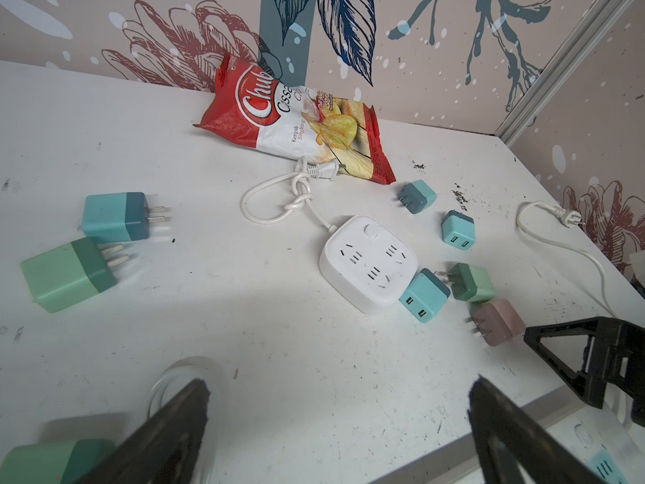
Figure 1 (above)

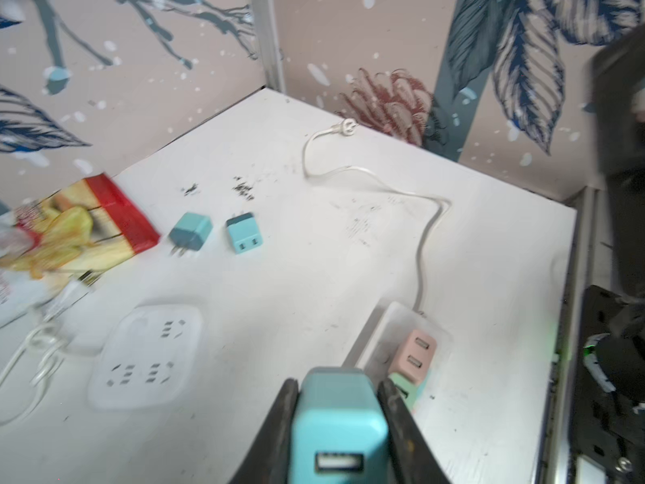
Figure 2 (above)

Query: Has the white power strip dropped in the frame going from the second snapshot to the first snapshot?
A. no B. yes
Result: A.
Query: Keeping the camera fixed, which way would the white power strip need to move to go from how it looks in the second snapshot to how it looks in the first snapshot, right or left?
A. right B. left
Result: A.
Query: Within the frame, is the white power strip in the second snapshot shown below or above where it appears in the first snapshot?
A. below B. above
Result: A.
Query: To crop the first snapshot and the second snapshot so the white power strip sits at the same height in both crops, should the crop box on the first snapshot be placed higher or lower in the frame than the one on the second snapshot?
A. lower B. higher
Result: B.
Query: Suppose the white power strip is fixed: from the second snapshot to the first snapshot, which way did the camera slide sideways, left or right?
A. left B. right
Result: A.
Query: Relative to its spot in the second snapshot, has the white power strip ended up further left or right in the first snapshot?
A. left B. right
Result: B.
